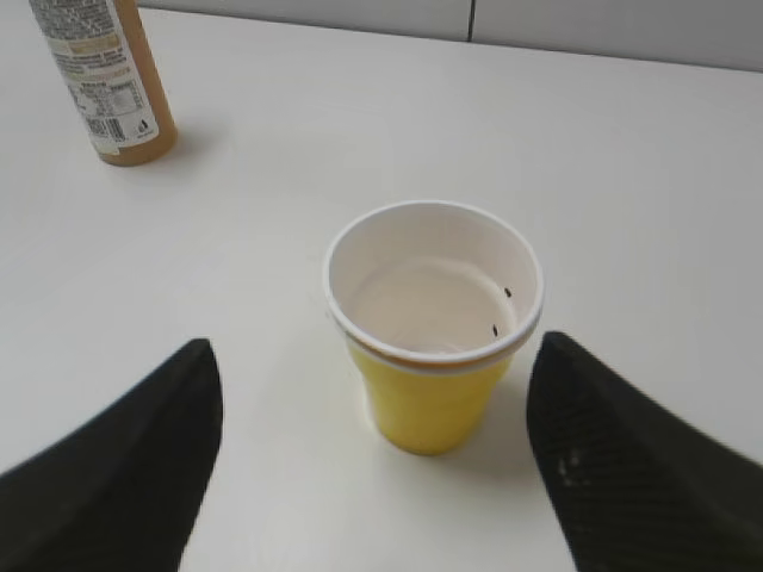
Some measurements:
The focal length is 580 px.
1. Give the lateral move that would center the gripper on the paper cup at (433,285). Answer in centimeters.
2.3 centimeters right, more or less.
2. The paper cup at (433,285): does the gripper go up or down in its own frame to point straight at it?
The gripper should go down.
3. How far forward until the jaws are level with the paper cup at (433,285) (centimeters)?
10.4 centimeters.
